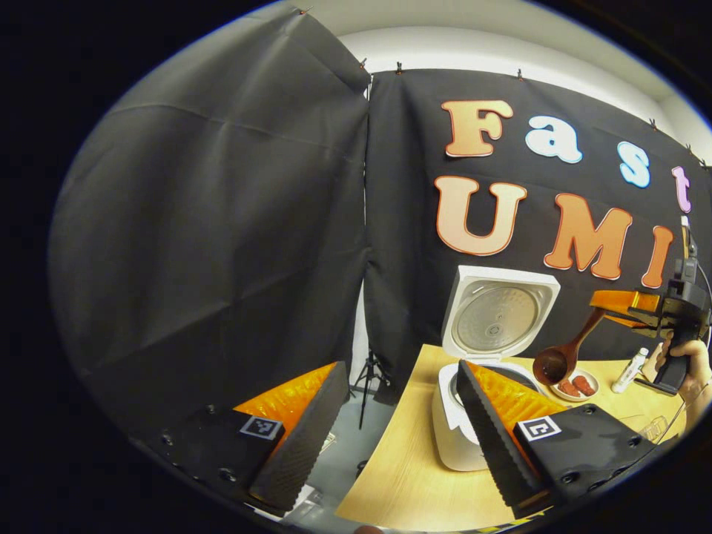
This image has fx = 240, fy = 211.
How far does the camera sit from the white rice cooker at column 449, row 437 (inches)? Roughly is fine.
11 inches

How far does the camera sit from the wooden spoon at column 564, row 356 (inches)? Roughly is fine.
9 inches

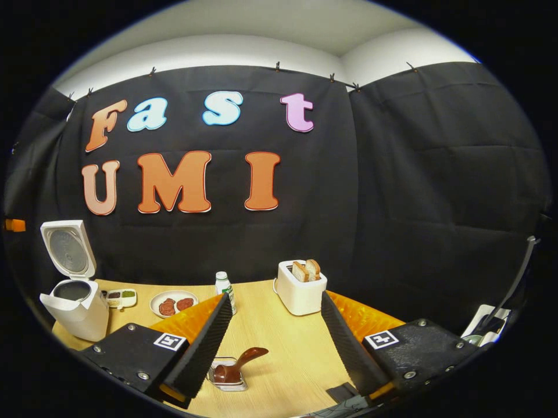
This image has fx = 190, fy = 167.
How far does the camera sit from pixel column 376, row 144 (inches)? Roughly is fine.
36 inches

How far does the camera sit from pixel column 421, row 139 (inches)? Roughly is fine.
26 inches

